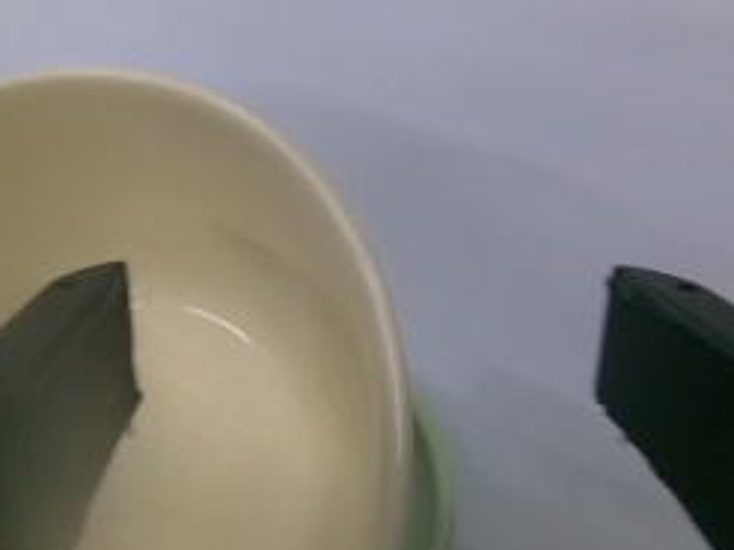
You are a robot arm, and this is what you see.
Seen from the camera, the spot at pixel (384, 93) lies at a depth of 17.4 cm.
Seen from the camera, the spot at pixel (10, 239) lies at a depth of 12.7 cm.
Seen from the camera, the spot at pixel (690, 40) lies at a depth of 16.7 cm.
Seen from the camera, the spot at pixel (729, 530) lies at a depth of 7.6 cm.
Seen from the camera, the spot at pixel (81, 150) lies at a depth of 11.6 cm.
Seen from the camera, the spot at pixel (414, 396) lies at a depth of 13.8 cm.
